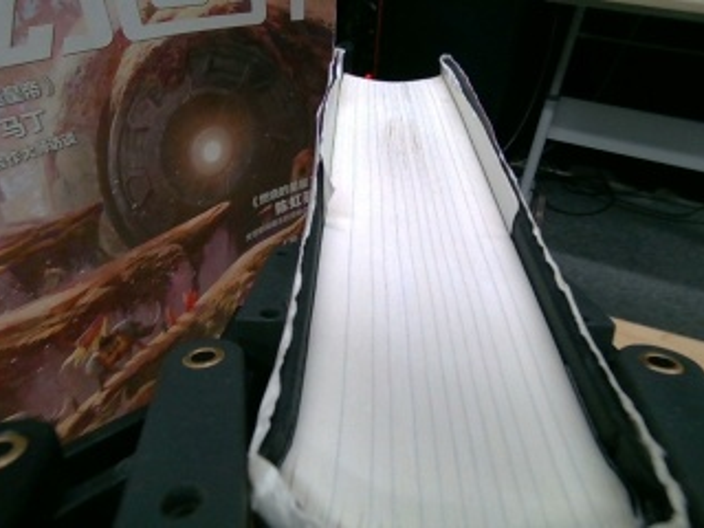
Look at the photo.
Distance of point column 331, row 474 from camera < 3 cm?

no

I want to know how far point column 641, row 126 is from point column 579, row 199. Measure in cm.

34.4 cm

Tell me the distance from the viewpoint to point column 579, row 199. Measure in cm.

177.7 cm

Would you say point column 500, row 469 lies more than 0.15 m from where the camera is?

no

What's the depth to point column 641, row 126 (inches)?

59.2 in

